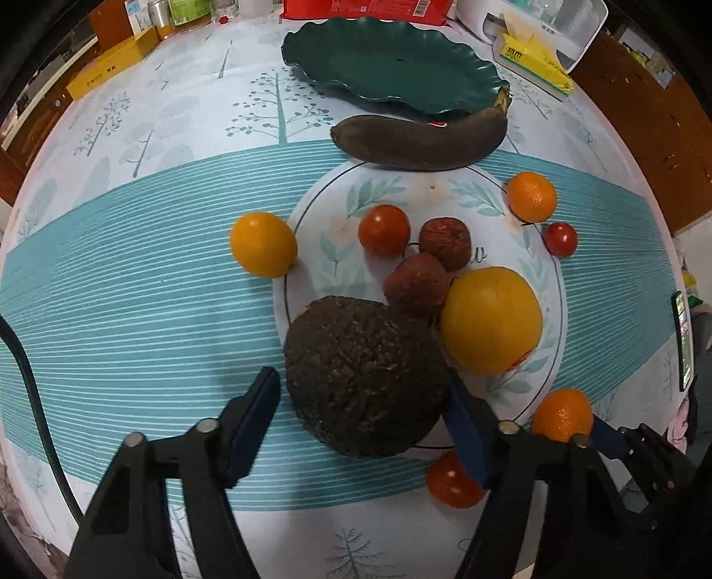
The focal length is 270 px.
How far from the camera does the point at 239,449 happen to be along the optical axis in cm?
6.8

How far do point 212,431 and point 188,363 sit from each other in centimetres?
7.4

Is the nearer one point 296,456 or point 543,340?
point 296,456

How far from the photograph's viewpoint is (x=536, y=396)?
14.2cm

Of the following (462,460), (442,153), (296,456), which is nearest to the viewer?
(462,460)

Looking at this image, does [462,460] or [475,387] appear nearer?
[462,460]

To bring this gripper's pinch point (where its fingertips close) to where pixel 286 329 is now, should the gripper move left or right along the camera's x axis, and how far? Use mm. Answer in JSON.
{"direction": "left", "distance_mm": 34}

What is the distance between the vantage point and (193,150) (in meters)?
0.158

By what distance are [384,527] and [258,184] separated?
0.721ft

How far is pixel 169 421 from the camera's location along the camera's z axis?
4.57 inches

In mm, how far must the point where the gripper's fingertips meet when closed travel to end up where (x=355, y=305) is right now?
45

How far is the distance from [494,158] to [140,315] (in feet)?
0.931

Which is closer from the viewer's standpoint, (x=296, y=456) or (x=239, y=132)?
(x=296, y=456)

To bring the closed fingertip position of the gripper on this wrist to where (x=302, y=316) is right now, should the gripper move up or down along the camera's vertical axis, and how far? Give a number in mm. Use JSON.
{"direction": "up", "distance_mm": 29}

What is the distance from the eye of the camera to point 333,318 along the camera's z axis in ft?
0.313

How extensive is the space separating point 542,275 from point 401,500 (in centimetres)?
17.4

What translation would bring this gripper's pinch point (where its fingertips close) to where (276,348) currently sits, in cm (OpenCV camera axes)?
(-3.9, -1.1, 0.3)

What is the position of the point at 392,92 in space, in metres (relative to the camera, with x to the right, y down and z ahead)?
(0.033, -0.183, 0.186)

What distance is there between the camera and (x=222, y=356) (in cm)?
12.9

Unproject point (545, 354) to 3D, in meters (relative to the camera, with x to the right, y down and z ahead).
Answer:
(0.129, 0.036, 0.149)

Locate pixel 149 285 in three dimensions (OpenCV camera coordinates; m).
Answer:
(-0.124, -0.010, 0.133)

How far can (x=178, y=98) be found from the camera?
0.571 ft

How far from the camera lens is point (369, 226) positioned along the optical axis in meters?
0.133

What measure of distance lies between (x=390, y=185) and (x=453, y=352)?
0.110 meters

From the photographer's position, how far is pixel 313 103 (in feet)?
0.589

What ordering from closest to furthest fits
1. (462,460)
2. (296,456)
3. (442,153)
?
(462,460)
(296,456)
(442,153)

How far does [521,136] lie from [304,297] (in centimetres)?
26.6
